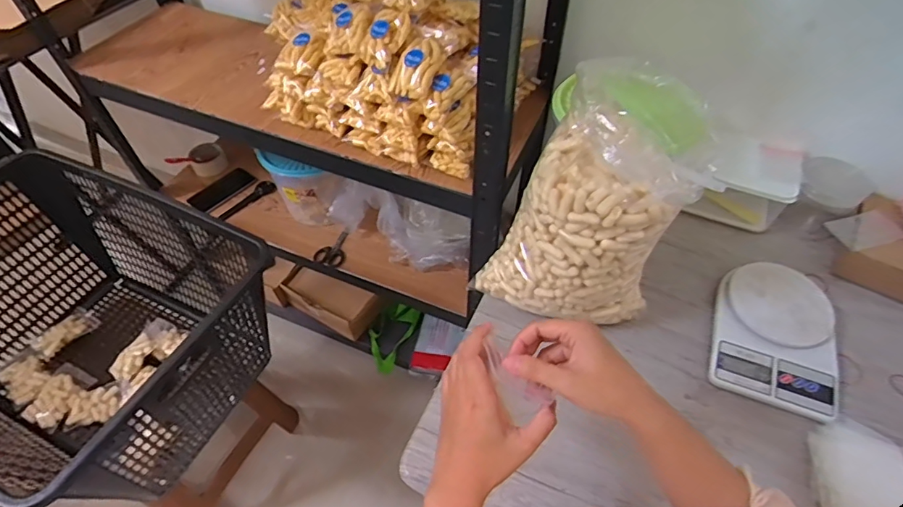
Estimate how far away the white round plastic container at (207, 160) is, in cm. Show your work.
Opposite edges: (187, 157), (227, 157)
Real size ~ 10.3 cm
Size in the image = 227 - 187 = 40 px
Focal length ~ 480 px
Depth = focal length * real size / size in the image = 480 * 10.3 / 40 = 123.6 cm
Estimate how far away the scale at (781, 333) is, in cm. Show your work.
Opposite edges: (774, 263), (774, 406)
Real size ~ 19.4 cm
Size in the image = 406 - 263 = 143 px
Depth = focal length * real size / size in the image = 480 * 19.4 / 143 = 65.1 cm
